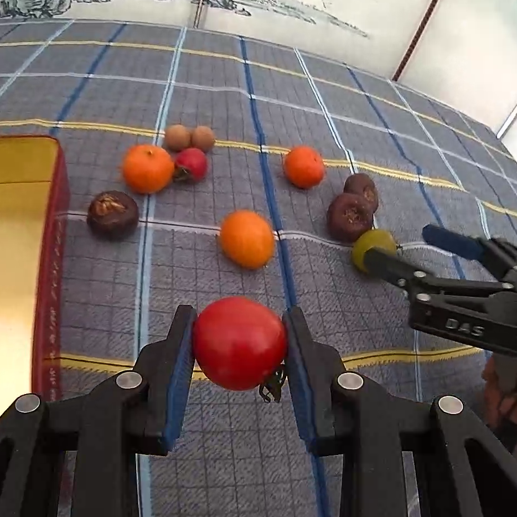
- To push the orange fruit at (247, 235) away from the dark brown fruit at (348, 218), which side of the orange fruit at (247, 235) does my hand go on, left or right, from the camera's view?
(1) left
(2) right
- 2
- Suppose both were swapped for identical balls at the same spots. Which ball would appear larger, the orange fruit at (247, 235) or the small red tomato-like fruit at (237, 335)?
(1) the orange fruit
(2) the small red tomato-like fruit
- 2
- Which way does the dark brown fruit at (348, 218) slide in the picture if it's pulled away from the small red tomato-like fruit at (237, 335), right or left?
(1) left
(2) right
- 2
- Is the sign of range_to(the orange fruit at (247, 235)) minus range_to(the small red tomato-like fruit at (237, 335)) negative or positive?
(1) positive
(2) negative
- 1
- Discarding the one that sits lower in the picture, which of the small red tomato-like fruit at (237, 335) or the dark brown fruit at (348, 218) is kept?
(1) the small red tomato-like fruit
(2) the dark brown fruit
- 2
